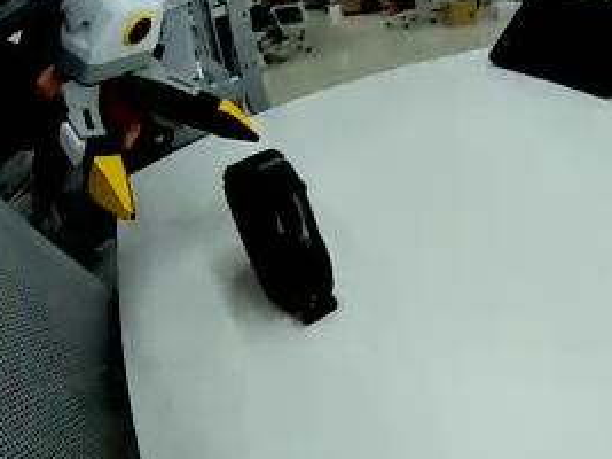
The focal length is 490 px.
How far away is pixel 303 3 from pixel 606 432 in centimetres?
480.0

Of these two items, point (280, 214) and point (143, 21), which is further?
point (143, 21)

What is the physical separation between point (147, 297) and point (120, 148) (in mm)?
113

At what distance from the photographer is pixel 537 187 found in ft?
1.13

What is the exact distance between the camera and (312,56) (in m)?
3.50

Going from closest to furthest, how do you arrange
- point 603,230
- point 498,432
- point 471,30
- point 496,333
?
point 498,432, point 496,333, point 603,230, point 471,30

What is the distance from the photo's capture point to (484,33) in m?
3.25

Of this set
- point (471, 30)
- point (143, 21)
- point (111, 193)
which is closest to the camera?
point (111, 193)

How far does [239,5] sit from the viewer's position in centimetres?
108.1

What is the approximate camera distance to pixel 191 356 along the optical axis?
0.30m

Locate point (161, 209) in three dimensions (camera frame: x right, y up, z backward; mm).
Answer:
(-150, 24, -485)

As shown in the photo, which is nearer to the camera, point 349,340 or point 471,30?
point 349,340

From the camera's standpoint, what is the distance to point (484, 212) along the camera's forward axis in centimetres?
33.2

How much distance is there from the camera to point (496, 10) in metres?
3.66

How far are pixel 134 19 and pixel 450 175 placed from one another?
29.6 cm

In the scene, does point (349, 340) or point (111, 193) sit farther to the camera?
point (111, 193)

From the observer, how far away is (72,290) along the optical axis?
382 mm

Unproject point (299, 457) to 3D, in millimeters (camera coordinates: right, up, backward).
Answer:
(-8, -106, -215)

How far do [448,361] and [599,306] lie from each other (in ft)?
0.31

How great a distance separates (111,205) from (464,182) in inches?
10.52

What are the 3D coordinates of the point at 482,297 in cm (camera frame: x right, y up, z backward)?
(10.1, -3.9, -26.5)

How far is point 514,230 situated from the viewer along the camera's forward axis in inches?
12.08

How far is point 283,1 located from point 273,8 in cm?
21.4
